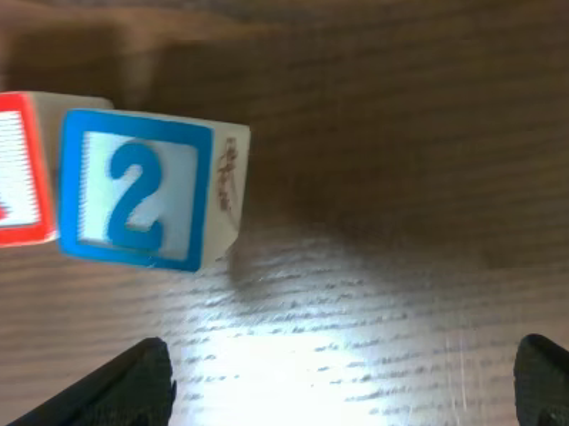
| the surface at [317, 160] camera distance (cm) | 11.6 |
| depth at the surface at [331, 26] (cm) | 11.0 |
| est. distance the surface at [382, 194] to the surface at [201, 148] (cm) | 4.9 |
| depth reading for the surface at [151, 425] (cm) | 9.3 |
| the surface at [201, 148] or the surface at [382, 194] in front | surface at [201, 148] |
